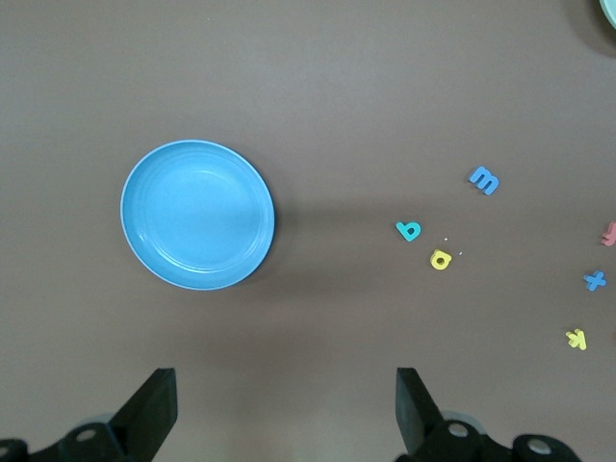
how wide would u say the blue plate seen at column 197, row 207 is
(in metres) 0.197 metres, roughly.
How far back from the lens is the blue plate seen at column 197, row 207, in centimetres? About 49.5 centimetres.
